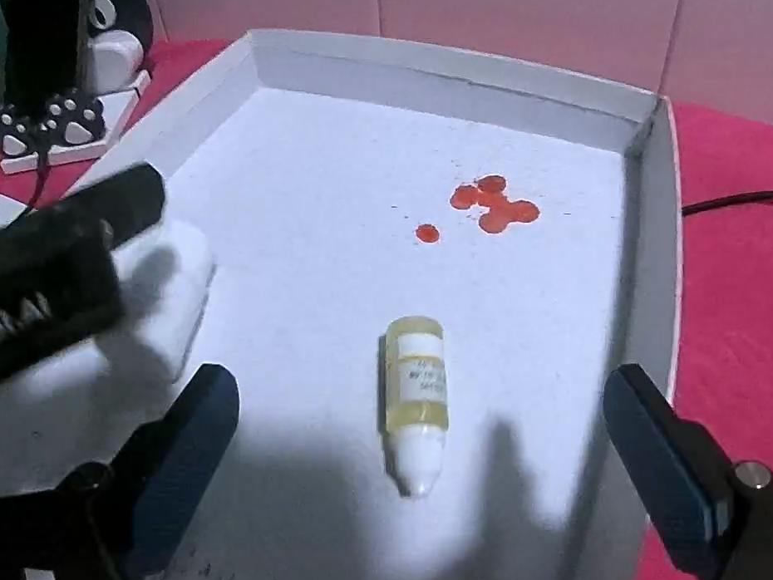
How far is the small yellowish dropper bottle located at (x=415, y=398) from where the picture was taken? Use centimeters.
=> 15.6 centimeters.
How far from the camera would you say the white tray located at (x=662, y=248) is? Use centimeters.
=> That's 18.5 centimeters.
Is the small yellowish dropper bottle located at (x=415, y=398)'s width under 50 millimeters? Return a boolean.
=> true
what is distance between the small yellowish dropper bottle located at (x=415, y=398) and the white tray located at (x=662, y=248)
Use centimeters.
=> Just about 11.1 centimeters.
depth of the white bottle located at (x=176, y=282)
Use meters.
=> About 0.174 meters from the camera.
